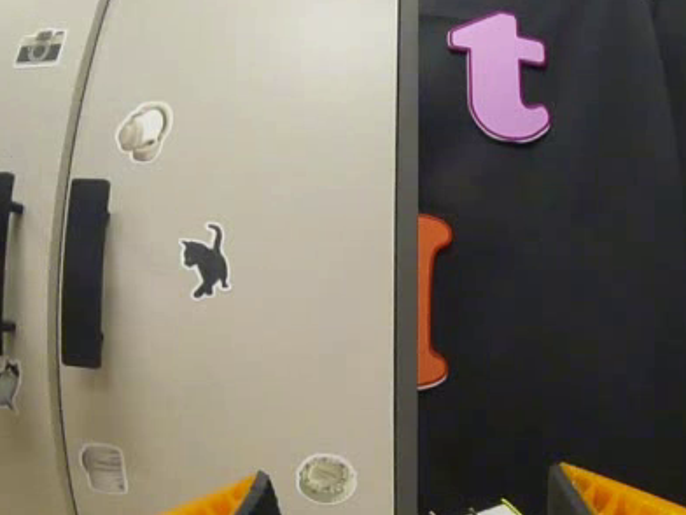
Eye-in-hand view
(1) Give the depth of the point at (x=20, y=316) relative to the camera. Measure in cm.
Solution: 41.1
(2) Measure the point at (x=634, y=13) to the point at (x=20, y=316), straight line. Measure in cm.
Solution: 117.8
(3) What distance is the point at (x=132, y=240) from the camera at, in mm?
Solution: 414
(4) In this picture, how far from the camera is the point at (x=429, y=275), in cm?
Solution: 89.5
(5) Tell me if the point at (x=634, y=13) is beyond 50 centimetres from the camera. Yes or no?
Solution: yes
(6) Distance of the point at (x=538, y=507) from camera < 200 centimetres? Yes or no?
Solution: yes
